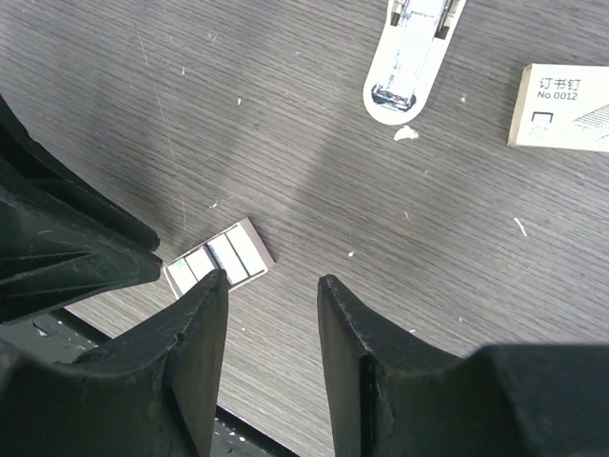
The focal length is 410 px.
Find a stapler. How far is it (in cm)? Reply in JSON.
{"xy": [410, 57], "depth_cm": 16.6}
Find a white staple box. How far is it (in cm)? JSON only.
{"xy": [599, 109], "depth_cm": 14.8}
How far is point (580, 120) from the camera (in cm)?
15.0
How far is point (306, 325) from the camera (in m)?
0.223
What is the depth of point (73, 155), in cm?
24.4
